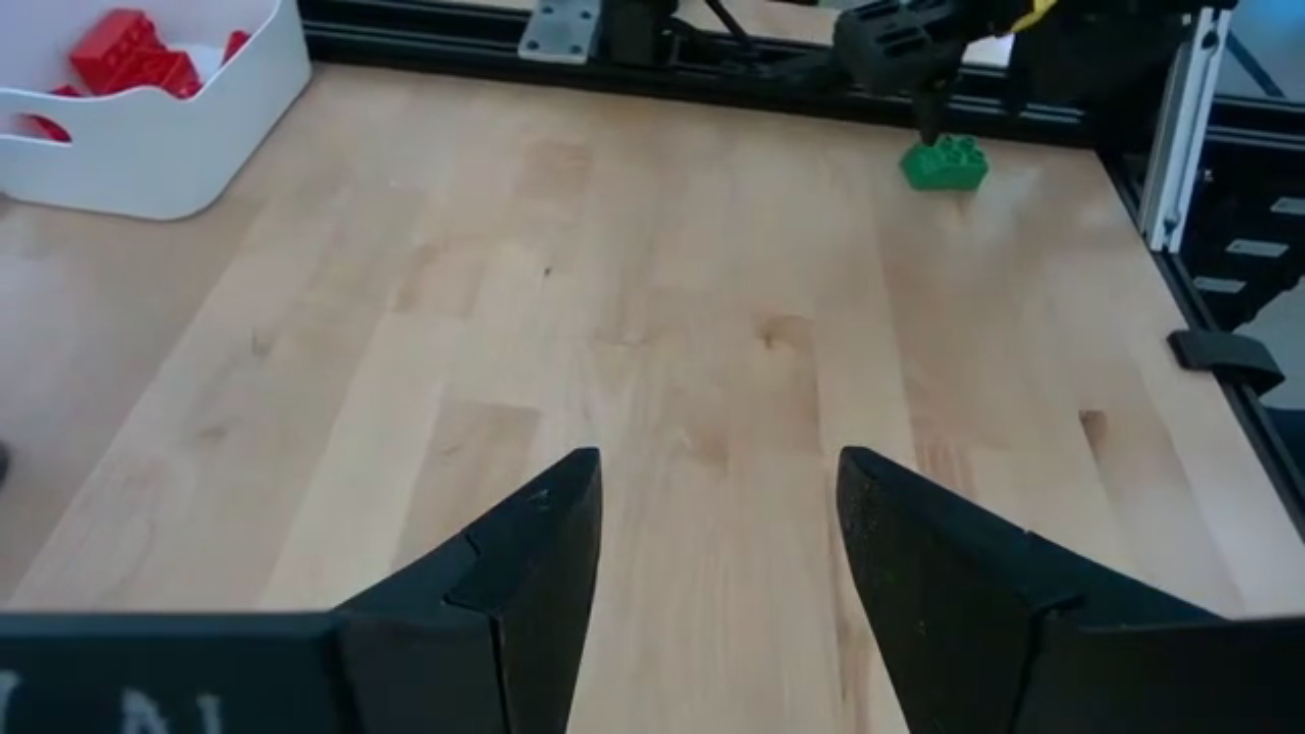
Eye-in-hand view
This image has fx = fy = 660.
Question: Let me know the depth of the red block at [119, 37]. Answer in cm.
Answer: Roughly 41.9 cm.

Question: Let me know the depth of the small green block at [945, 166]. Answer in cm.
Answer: Roughly 44.0 cm.

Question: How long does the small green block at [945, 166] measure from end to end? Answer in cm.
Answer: Estimated 5.4 cm.

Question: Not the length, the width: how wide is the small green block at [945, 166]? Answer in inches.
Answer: Somewhere near 1.5 in.

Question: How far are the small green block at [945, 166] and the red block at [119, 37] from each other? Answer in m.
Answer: Close to 0.543 m.

